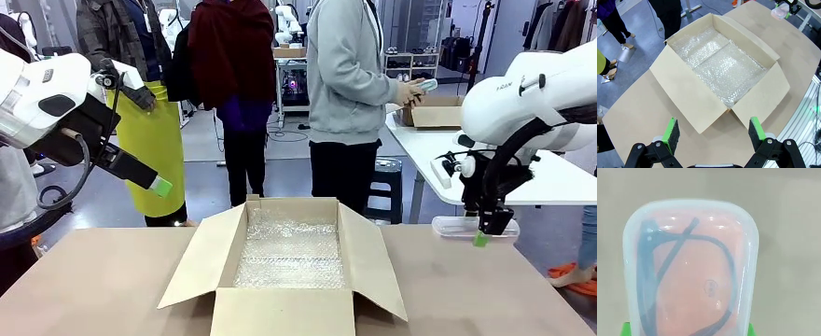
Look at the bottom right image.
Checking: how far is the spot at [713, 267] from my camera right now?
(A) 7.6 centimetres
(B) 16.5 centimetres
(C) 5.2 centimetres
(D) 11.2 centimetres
(D) 11.2 centimetres
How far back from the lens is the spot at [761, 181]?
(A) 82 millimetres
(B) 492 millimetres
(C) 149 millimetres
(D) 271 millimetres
(D) 271 millimetres
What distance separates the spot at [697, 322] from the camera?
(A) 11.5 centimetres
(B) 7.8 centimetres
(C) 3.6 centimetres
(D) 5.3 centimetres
(A) 11.5 centimetres
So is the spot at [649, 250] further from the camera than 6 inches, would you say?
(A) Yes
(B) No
(B) No
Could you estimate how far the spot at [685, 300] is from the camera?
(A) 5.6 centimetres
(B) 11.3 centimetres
(B) 11.3 centimetres
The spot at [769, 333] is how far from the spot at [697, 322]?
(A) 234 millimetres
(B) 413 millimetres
(A) 234 millimetres
